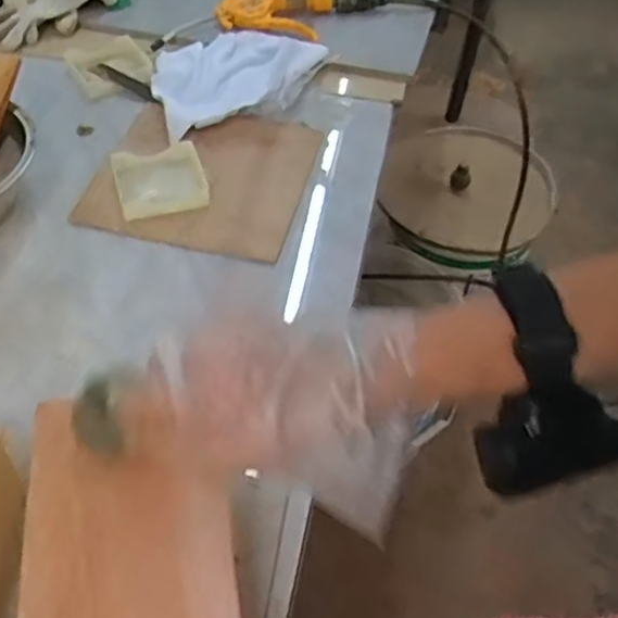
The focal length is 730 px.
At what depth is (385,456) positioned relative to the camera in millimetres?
329

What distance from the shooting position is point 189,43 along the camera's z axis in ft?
2.605

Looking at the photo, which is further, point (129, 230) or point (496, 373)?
point (129, 230)

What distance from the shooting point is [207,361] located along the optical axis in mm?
336

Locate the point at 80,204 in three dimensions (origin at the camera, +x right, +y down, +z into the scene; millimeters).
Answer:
(-195, -90, 603)

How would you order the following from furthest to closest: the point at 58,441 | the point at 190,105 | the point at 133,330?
the point at 190,105 > the point at 133,330 > the point at 58,441

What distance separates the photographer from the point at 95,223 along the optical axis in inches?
23.60

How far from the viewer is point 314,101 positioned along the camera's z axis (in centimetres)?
73.3

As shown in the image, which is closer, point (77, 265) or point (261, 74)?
point (77, 265)

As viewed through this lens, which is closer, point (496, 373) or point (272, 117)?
point (496, 373)

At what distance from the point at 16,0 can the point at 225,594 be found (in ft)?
2.691

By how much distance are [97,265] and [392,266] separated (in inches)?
30.44

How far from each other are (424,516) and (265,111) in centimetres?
78.2

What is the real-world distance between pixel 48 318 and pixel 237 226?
0.567 feet

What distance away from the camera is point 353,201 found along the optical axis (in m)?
0.613

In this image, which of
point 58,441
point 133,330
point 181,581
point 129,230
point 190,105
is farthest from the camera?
point 190,105

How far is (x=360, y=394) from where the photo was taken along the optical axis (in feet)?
1.107

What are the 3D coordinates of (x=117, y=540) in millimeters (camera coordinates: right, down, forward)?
(-91, 108, 344)

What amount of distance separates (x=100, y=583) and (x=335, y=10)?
70.6cm

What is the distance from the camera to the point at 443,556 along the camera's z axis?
1215 millimetres

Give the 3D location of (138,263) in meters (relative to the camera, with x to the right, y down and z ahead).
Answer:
(-0.137, -0.037, 0.570)

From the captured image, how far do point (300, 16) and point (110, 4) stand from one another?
0.229 meters

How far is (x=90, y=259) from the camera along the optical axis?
0.573 meters
